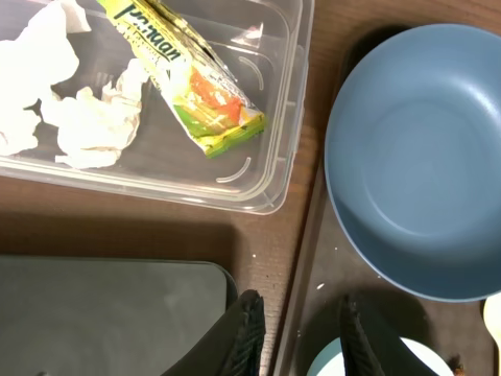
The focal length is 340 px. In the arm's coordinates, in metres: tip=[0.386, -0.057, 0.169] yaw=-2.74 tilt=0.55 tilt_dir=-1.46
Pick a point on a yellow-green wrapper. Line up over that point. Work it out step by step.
Yellow-green wrapper: pixel (215, 111)
Spot straight below the gripper: (258, 245)
Error right in the picture ≈ -0.036 m
Error up in the picture ≈ 0.100 m
Picture right, in the arm's axes = (cos(yaw), sin(yaw)) = (cos(-2.74), sin(-2.74)) = (-0.920, -0.391)
Picture up, in the arm's axes = (-sin(yaw), cos(yaw)) = (0.391, -0.920)
Move = error right × picture right + error up × picture up = -0.036 × (-0.920, -0.391) + 0.100 × (0.391, -0.920) = (0.072, -0.078) m
New position = tip + move = (0.386, -0.057) + (0.072, -0.078) = (0.458, -0.135) m
Distance to move = √(0.072² + (-0.078)²) = 0.106 m
Already lined up (within 0.02 m)? 0.106 ≥ 0.02, so no
